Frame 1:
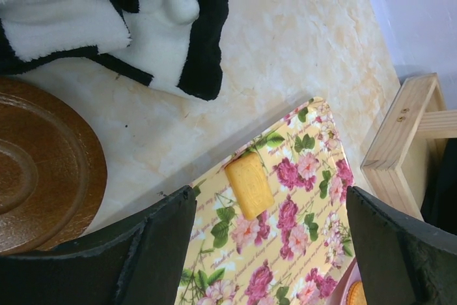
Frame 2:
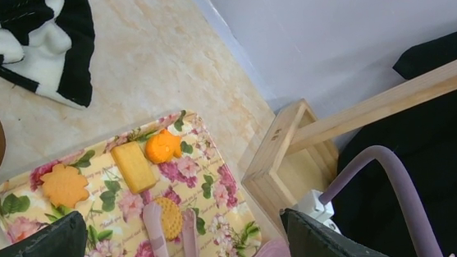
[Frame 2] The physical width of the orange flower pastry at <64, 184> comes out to 3.9 cm.
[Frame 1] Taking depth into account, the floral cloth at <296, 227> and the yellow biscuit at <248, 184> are 8.9 cm apart.
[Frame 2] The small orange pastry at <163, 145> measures 3.4 cm across.
